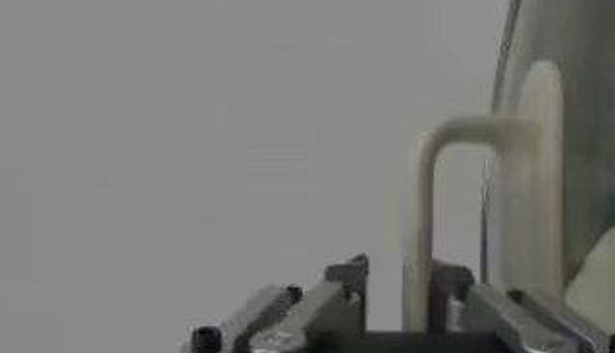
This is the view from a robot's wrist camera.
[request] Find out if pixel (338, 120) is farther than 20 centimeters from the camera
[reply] yes
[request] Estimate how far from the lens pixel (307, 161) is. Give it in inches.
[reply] 19.2
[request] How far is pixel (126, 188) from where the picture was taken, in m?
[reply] 0.495
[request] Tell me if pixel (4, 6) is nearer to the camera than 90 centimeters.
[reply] yes
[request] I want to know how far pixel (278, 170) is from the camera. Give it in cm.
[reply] 48.9
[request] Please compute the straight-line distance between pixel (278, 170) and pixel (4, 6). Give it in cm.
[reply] 24.6
